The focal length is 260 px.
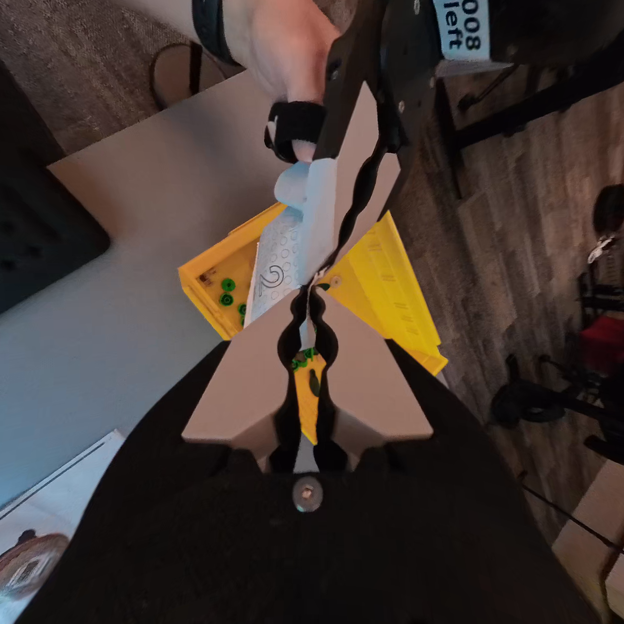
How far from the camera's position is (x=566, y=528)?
3224 mm

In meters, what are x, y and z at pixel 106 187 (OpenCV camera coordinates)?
(-0.202, -0.122, 0.257)

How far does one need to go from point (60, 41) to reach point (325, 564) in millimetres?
1220

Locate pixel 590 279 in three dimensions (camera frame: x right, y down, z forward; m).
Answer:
(2.387, -0.283, 2.245)

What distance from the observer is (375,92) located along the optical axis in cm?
13.4

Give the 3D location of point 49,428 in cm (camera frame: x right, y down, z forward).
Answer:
(-27.1, 12.1, 27.1)

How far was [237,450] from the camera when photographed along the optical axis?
0.061 meters

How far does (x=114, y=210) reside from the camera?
10.35 inches

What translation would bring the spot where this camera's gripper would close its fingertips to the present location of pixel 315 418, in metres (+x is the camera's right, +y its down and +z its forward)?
(0.006, 0.178, 0.253)

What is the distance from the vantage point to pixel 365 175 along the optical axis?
0.516 ft

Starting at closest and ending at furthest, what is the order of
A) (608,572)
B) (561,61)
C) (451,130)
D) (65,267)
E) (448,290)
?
(561,61) → (65,267) → (451,130) → (448,290) → (608,572)

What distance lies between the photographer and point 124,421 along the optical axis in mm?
299

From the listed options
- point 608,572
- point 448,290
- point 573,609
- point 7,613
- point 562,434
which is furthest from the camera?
point 608,572

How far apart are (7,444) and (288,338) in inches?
13.88

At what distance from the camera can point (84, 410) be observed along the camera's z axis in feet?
0.922

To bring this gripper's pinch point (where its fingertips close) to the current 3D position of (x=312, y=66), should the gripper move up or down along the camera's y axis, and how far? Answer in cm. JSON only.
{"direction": "up", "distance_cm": 12.0}

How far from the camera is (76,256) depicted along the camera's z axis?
24.3 centimetres

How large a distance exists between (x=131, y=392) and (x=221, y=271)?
171 mm

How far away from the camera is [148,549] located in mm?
43

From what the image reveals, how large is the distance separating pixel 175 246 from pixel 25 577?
386mm

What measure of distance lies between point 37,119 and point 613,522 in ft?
23.539

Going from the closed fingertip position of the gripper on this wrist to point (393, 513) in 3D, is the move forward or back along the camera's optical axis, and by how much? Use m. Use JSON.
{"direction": "back", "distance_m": 0.106}

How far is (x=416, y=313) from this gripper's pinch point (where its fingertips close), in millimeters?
242

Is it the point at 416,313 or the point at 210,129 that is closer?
the point at 210,129

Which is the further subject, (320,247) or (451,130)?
(451,130)

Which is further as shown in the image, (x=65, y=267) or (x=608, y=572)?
(x=608, y=572)

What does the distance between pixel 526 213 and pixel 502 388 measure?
124.9cm
